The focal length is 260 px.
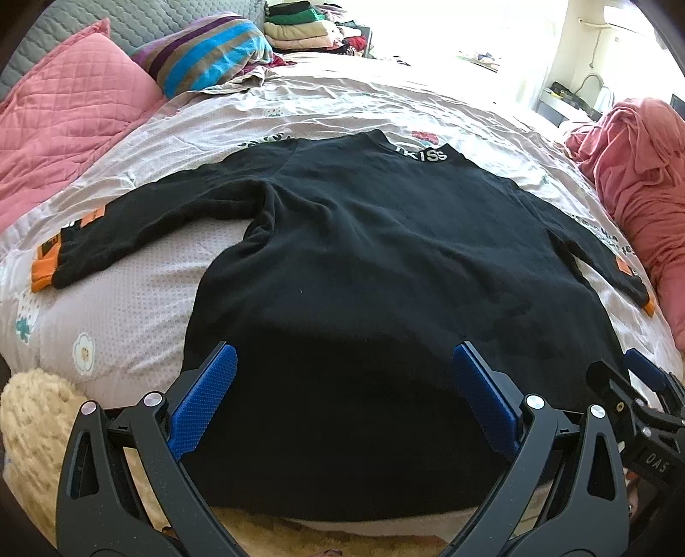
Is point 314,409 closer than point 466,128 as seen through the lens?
Yes

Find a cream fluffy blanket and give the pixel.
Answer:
(30, 411)

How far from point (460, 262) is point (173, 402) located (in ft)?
0.756

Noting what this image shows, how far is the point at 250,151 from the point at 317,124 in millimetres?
140

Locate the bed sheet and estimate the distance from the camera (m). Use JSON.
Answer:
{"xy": [342, 99], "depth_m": 0.518}

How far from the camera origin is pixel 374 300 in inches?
7.04

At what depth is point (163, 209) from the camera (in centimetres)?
22.8

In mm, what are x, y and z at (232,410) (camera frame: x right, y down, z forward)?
(-62, 78, 125)

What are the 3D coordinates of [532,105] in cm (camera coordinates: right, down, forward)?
(217.4, -191.1, 194.1)

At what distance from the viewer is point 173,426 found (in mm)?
57

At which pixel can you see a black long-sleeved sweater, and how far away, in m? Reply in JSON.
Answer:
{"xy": [377, 266], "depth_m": 0.202}

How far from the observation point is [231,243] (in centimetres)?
21.8

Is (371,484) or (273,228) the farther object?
(273,228)

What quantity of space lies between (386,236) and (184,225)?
191 mm

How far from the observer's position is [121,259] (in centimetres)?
18.7

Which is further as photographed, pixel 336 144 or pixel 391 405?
pixel 336 144

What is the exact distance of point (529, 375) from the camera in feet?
0.506

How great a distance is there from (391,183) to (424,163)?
0.324 ft

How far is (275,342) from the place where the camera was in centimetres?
14.4

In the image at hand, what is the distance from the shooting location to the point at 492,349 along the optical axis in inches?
6.61
